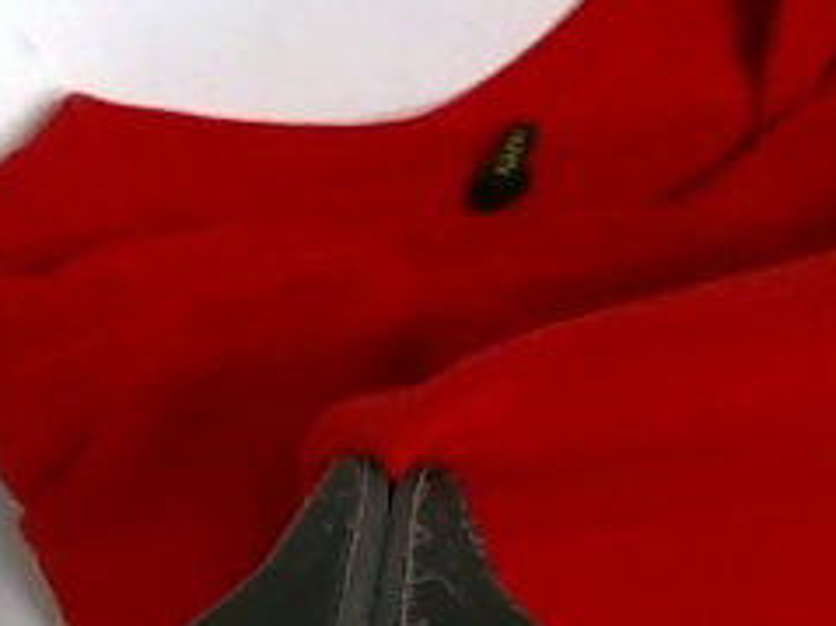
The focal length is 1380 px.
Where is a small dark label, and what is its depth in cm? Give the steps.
Pixel: (501, 162)
Endpoints: (482, 211), (534, 128)
Span in pixels = √((534 − 482)² + (211 − 128)²) = 98 px
True span ≈ 1.9 cm
Distance from the camera = focal length × true span ÷ span in pixels = 1380 × 1.9 ÷ 98 = 26.8 cm
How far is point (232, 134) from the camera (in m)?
0.229
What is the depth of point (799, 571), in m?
0.323
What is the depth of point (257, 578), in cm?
10.7
